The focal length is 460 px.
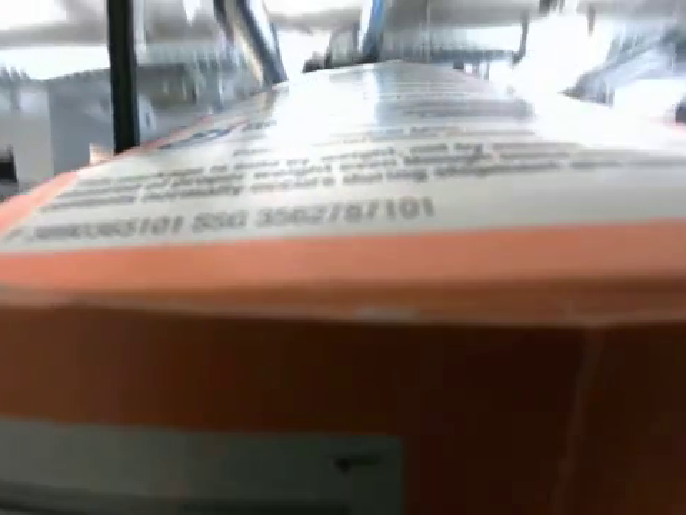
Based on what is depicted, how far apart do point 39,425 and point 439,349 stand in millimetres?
38

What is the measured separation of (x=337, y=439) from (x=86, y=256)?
31 millimetres

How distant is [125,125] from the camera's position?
75.4 centimetres

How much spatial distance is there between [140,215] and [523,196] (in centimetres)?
4.5

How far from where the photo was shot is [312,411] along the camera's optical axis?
42mm

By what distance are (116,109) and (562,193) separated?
2.755 feet

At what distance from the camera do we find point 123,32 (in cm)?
73.0

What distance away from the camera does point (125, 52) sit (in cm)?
73.8

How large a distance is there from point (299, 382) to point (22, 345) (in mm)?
25

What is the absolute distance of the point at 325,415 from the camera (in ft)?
0.137

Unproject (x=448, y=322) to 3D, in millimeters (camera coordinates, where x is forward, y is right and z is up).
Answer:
(40, 9, -5)

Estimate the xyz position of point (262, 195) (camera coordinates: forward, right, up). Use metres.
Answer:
(0.059, -0.010, 0.008)

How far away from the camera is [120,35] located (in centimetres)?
72.9

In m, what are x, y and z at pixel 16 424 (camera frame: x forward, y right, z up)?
(0.042, -0.032, -0.016)

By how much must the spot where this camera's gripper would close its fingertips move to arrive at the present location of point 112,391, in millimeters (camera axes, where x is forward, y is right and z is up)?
(-69, -22, 7)

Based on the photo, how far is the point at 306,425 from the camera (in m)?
0.042

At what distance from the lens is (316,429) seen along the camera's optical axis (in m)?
0.042

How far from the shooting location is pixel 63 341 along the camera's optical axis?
39mm
